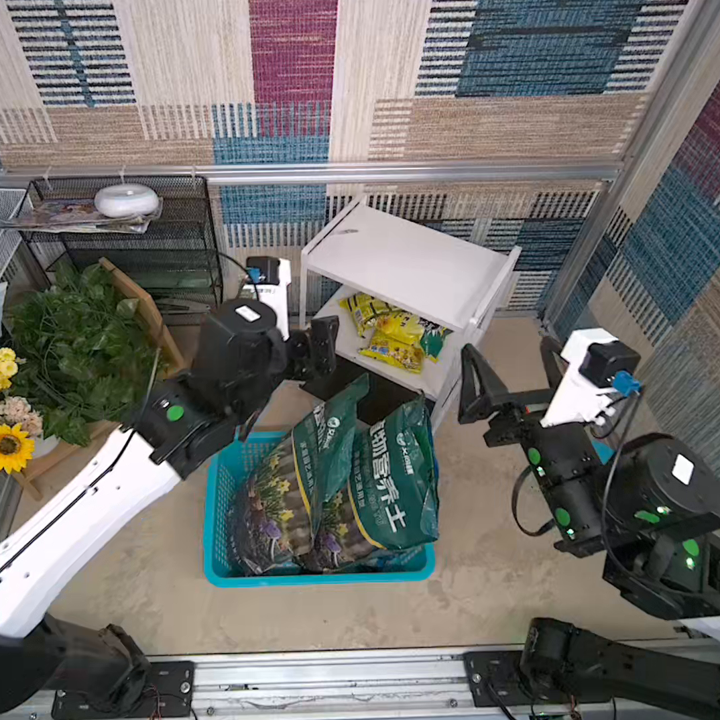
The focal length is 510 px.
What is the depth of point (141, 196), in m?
0.90
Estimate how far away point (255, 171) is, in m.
0.98
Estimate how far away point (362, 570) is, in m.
0.85
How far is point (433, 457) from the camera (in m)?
0.73
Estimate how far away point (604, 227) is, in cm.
104.4
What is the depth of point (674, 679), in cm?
56.0
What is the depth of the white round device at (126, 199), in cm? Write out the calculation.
Actual size ≈ 11.5 cm
Edges: (92, 199), (159, 199)
Size in pixels = 159 - 92 = 67 px
Depth = focal length × actual size / size in pixels = 510 × 11.5 / 67 = 87.5 cm
